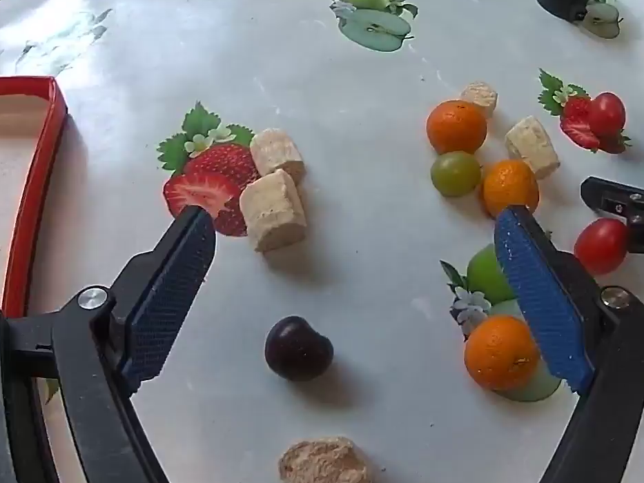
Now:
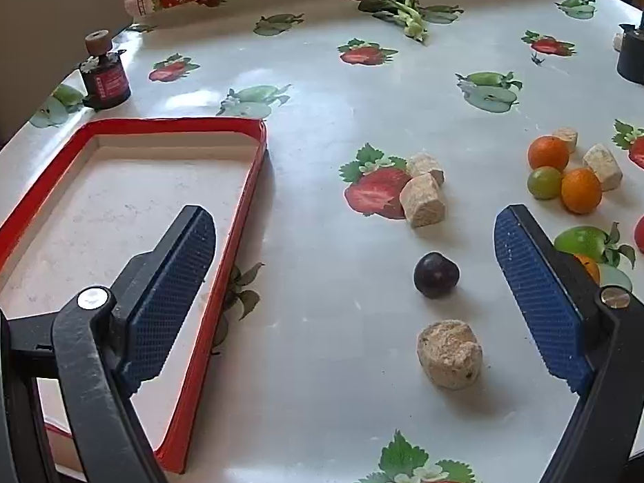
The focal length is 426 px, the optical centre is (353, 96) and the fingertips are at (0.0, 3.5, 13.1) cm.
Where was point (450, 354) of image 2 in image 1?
out of view
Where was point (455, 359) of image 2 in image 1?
out of view
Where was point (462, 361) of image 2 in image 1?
out of view
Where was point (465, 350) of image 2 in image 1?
out of view
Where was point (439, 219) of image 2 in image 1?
[298, 239]
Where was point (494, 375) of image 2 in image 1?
[390, 479]
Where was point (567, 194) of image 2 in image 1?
[494, 199]
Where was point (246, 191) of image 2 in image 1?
[27, 194]
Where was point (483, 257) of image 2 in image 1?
[366, 297]
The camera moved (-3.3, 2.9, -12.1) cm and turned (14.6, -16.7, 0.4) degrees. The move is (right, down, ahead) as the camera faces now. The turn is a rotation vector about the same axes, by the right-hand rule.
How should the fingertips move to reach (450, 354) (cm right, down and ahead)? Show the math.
In image 1: out of view, so can't triangulate
Depth ≈ 18.3 cm
Right of the camera ≈ 5.0 cm
Down from the camera ≈ 13.1 cm
From the fingertips = (right, down, depth) - fingertips = (5.0, 13.1, 18.3) - (0.0, 3.5, 13.1) = (5.0, 9.6, 5.2) cm
Between the fingers? no
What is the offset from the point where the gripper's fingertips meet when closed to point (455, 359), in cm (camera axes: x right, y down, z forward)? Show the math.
In image 1: out of view, so can't triangulate
Depth ≈ 18.0 cm
Right of the camera ≈ 5.1 cm
Down from the camera ≈ 13.2 cm
From the fingertips = (right, down, depth) - fingertips = (5.1, 13.2, 18.0) - (0.0, 3.5, 13.1) = (5.1, 9.7, 4.9) cm
Between the fingers? no
